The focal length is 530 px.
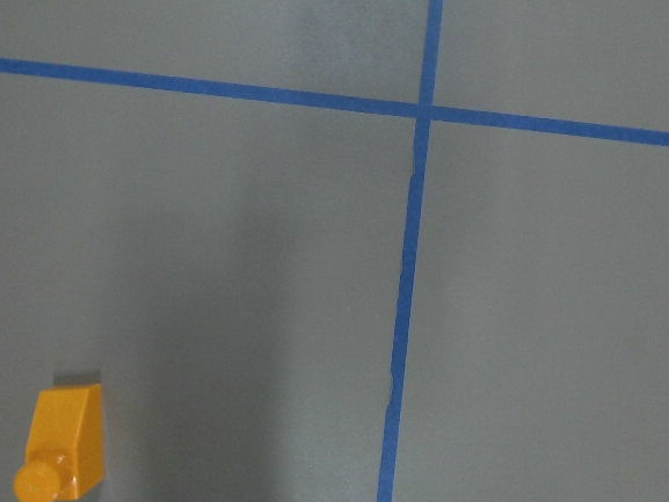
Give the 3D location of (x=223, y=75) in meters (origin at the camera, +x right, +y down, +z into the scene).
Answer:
(-0.077, -0.121, 0.373)

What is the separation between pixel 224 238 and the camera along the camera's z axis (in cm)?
36.8

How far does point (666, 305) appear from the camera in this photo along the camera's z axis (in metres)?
0.370

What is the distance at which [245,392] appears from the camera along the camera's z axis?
363 millimetres

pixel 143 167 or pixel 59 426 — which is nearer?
pixel 59 426

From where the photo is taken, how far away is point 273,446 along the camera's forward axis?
0.362m

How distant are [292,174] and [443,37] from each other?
0.143m

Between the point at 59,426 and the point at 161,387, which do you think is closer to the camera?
the point at 59,426

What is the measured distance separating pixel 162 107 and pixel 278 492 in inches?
10.81

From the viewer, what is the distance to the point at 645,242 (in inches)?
14.62

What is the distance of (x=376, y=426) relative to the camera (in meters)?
0.363

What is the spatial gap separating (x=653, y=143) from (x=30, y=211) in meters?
0.435

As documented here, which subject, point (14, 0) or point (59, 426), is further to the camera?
point (14, 0)

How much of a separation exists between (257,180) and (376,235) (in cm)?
9.0

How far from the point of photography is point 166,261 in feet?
1.203

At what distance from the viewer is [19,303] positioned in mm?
365

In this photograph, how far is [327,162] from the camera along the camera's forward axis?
14.60 inches

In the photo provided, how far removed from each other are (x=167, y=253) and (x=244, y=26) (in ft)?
0.545

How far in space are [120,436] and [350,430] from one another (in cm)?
15.6

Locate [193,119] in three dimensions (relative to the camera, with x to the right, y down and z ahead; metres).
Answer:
(-0.097, -0.090, 0.371)

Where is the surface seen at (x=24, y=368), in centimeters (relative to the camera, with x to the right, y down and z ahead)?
(-20.9, 7.9, 36.3)
